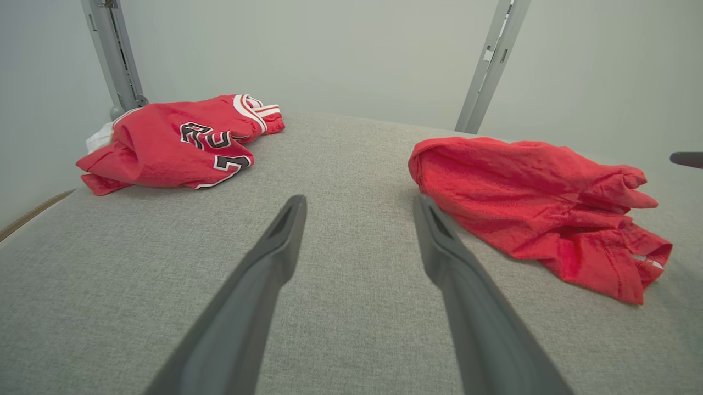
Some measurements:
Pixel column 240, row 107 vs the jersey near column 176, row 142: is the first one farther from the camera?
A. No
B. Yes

B. Yes

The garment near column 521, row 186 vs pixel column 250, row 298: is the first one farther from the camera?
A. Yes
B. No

A. Yes

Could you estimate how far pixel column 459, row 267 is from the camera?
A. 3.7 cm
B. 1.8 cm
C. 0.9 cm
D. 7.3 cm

D. 7.3 cm

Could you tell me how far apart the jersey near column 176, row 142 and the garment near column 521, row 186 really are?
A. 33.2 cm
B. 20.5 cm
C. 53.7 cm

A. 33.2 cm

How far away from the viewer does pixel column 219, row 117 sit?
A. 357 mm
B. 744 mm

A. 357 mm

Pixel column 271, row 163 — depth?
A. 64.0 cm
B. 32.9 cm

B. 32.9 cm

